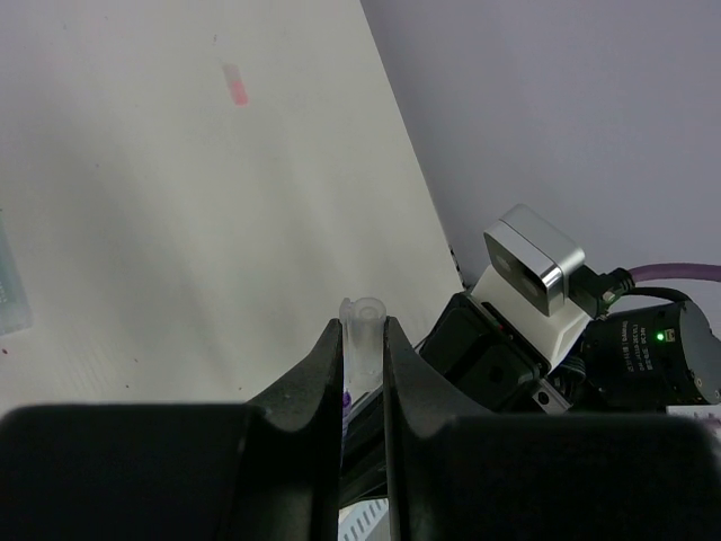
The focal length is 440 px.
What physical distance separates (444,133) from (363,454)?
0.601m

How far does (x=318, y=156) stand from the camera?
1.746 feet

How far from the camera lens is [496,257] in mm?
219

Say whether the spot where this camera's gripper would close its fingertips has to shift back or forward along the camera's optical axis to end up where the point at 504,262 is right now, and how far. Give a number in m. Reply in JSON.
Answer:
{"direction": "forward", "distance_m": 0.066}

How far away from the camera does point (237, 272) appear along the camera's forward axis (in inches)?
16.75

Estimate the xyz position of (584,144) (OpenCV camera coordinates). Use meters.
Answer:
(0.301, -0.177, 0.606)

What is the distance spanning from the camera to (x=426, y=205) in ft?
2.246

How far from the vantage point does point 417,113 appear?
729 millimetres

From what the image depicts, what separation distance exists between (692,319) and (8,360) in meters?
0.422

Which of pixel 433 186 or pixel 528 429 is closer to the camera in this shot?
pixel 528 429

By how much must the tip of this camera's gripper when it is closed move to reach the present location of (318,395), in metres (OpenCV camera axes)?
(-0.008, 0.005, -0.064)

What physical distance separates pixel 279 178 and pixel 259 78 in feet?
0.376

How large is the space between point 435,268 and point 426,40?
1.163ft

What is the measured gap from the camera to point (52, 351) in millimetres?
308

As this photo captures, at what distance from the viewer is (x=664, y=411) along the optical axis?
24.3 centimetres

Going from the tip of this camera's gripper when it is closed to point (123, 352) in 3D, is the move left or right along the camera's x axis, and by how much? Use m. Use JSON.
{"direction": "left", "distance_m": 0.188}

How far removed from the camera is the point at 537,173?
656mm

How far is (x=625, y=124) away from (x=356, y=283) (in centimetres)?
40.8

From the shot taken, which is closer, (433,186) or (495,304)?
(495,304)

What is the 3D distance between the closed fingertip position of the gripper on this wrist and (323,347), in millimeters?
35

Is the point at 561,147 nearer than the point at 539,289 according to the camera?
No

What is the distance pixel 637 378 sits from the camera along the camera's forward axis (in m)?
0.242

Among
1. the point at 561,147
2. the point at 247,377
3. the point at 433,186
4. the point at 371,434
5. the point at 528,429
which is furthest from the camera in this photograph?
the point at 433,186

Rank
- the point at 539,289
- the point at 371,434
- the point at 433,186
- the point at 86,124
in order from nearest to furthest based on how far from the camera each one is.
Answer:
the point at 539,289 < the point at 371,434 < the point at 86,124 < the point at 433,186

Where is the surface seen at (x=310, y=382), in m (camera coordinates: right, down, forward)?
(-0.012, 0.023, 0.091)

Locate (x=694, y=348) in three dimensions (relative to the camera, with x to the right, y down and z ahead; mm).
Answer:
(174, 41, 232)

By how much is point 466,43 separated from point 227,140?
1.341ft
